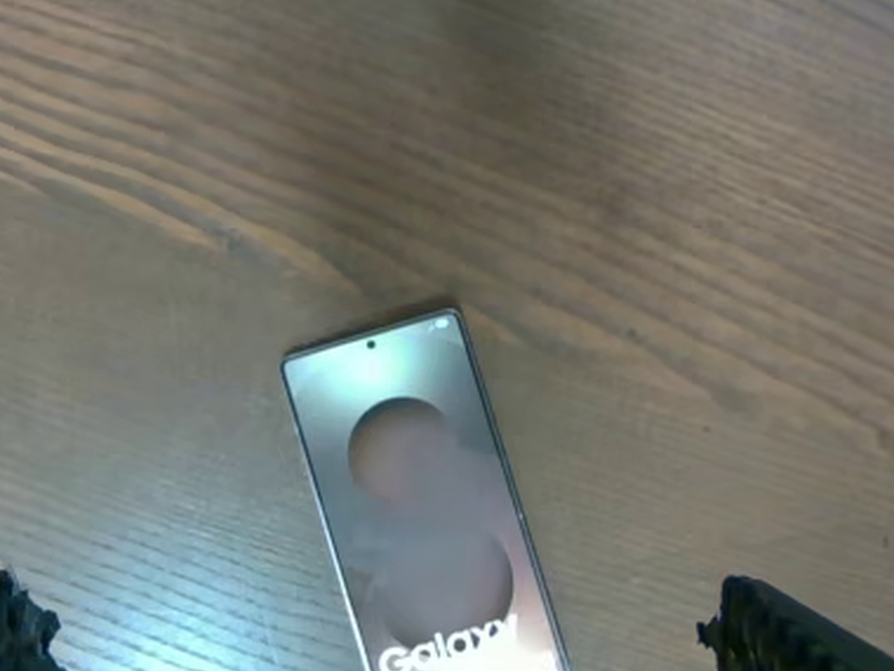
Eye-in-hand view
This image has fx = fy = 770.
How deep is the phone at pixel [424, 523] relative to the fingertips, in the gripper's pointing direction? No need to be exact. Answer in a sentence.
Counting only the direction the gripper points, the phone at pixel [424, 523] is ahead of the jaw tips by 18 cm.
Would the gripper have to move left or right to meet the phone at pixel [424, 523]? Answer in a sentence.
Horizontally, the phone at pixel [424, 523] is offset from the gripper to the right.
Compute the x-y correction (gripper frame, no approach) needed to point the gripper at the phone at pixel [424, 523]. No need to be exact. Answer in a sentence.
Move the gripper 1 cm to the right and 13 cm down.
